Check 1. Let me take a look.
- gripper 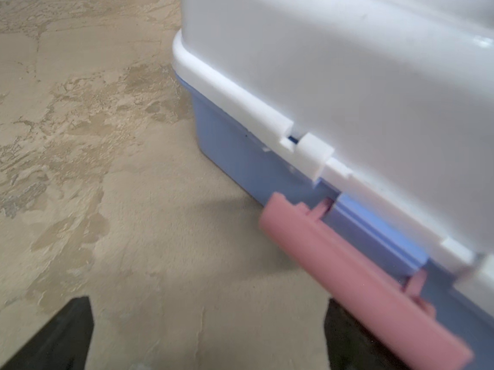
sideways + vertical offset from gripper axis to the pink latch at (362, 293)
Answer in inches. Right 1.4 in and up 1.2 in.
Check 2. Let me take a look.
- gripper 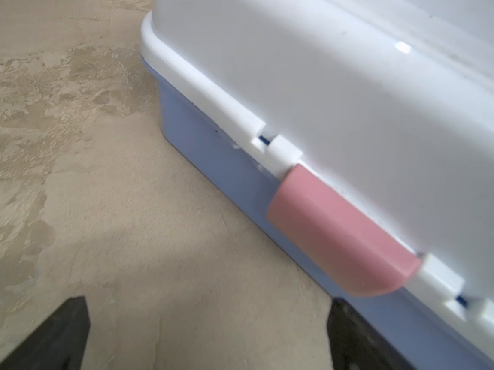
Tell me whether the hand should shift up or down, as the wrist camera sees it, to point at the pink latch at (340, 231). Up.
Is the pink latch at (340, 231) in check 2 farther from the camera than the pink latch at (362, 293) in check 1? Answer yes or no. Yes.
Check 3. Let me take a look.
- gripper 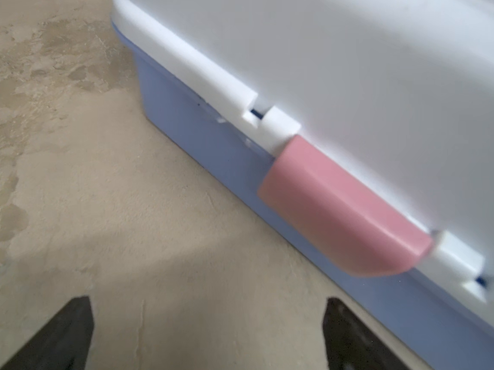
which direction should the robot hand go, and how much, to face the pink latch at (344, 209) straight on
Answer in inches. Right 1.8 in and up 1.2 in.
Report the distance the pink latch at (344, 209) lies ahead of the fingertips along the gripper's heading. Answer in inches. Roughly 0.5 in.
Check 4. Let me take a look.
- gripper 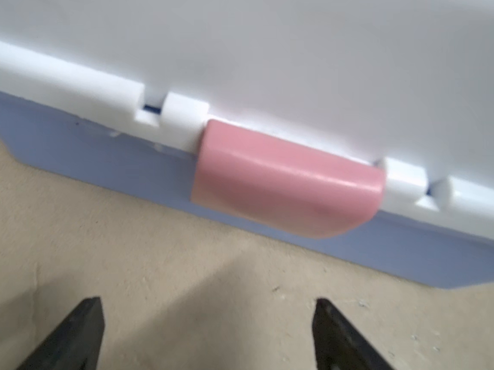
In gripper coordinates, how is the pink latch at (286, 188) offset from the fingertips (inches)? Right 0.9 in, up 1.8 in and forward 0.1 in.
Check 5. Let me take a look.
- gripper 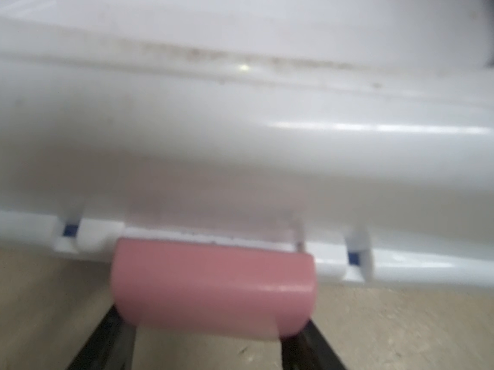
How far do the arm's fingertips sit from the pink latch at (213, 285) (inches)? Roughly 1.4 in.
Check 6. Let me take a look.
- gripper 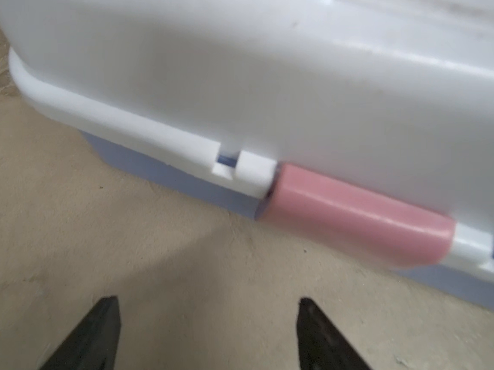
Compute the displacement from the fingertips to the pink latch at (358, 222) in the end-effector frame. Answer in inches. Right 1.7 in, up 1.4 in and forward 0.1 in.
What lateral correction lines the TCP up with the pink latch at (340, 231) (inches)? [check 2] Right 1.9 in.
